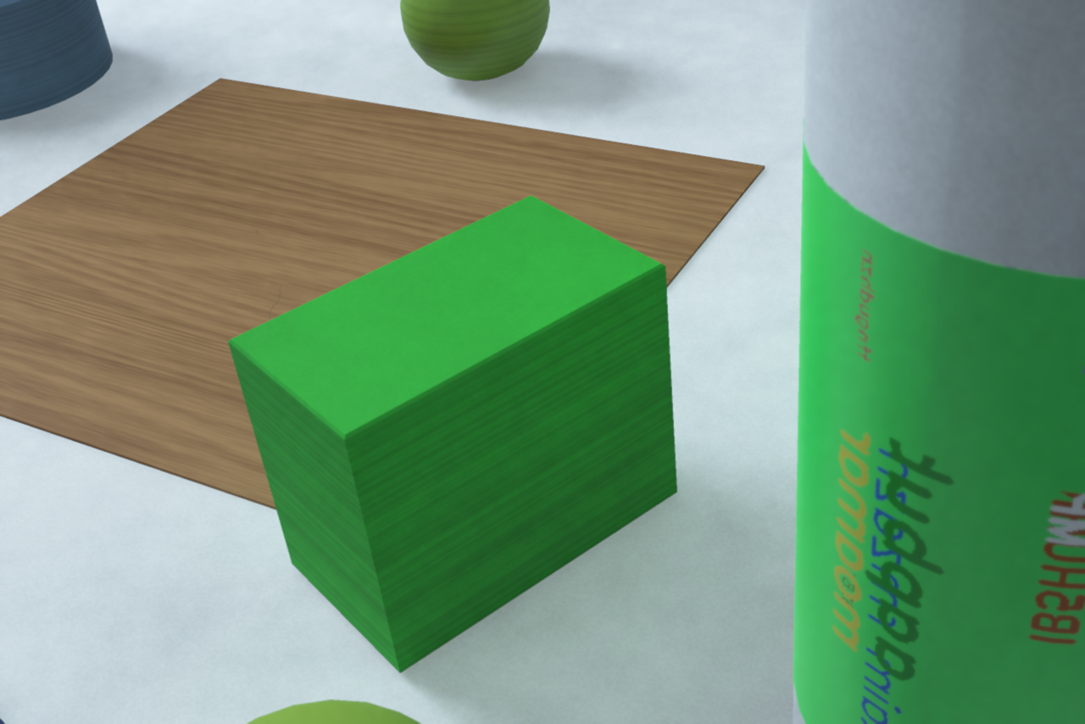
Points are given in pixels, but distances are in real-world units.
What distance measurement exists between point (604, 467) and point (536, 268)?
0.170 ft

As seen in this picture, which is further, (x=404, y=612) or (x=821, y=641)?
(x=404, y=612)

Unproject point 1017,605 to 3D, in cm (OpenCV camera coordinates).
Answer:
(6.4, 3.3, 18.1)

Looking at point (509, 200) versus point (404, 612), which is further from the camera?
point (509, 200)

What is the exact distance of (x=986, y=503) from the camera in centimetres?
17.3

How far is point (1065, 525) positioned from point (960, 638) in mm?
27

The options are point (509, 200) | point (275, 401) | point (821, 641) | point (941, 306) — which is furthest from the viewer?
point (509, 200)

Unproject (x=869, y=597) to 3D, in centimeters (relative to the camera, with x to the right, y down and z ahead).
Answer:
(4.8, 3.5, 19.8)

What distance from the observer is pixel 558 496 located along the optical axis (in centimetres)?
31.7

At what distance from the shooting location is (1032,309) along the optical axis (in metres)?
0.15

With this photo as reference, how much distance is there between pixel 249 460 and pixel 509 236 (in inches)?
4.27

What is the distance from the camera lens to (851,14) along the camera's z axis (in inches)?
6.09

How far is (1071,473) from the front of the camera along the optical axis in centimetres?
16.5

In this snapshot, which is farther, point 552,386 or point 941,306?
point 552,386

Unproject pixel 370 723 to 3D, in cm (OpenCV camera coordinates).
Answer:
(-2.9, 6.2, 22.9)

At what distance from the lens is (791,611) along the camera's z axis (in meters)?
0.31

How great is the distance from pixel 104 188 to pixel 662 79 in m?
0.23

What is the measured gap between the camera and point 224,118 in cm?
56.5

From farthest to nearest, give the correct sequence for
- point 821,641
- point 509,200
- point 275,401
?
point 509,200
point 275,401
point 821,641

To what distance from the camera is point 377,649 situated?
0.31 metres

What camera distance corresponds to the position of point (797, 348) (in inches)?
15.61

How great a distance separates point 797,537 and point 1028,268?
83 millimetres

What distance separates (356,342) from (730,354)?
0.14 m
